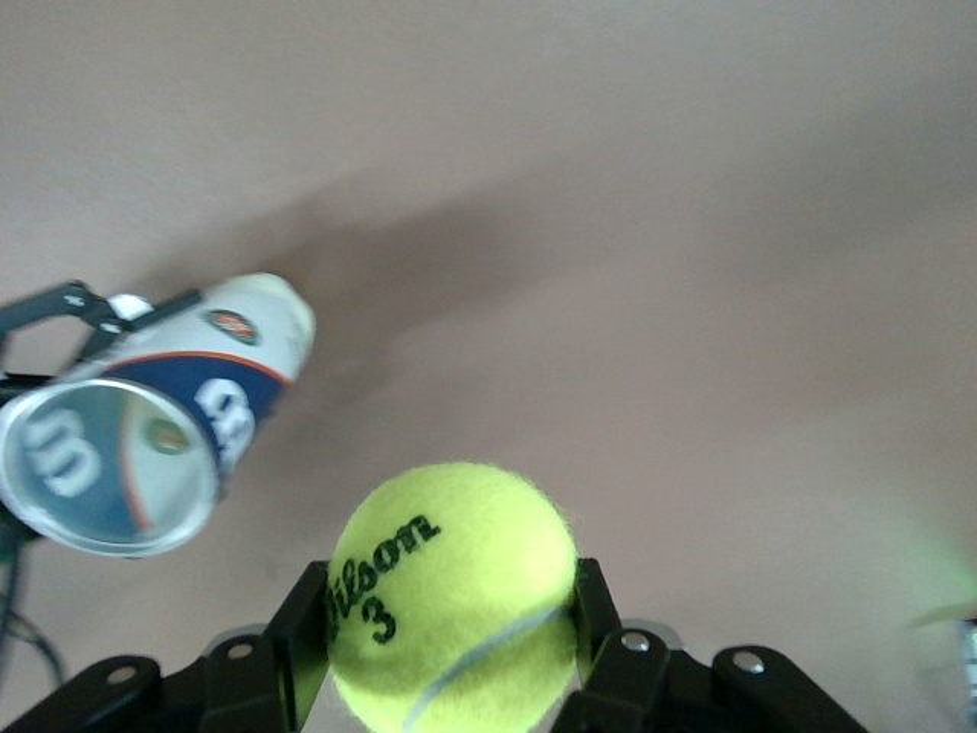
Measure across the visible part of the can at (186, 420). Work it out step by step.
Physical size ≈ 17.3 cm
Endpoints: (18, 517), (307, 352)
Apparent size = √((307 − 18)² + (517 − 352)²) = 333 px
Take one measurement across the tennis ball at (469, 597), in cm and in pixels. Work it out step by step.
Physical size ≈ 5.6 cm
Endpoints: (327, 597), (571, 597)
Apparent size = 571 − 327 = 244 px
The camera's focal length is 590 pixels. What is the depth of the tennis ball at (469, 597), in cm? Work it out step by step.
Distance = focal length × physical size ÷ apparent size = 590 × 5.6 ÷ 244 = 13.5 cm
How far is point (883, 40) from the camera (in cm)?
34.9
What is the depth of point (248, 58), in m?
0.362
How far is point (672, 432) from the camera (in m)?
0.467
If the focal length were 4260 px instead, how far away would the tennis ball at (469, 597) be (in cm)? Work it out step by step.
Distance = focal length × physical size ÷ apparent size = 4260 × 5.6 ÷ 244 = 97.8 cm
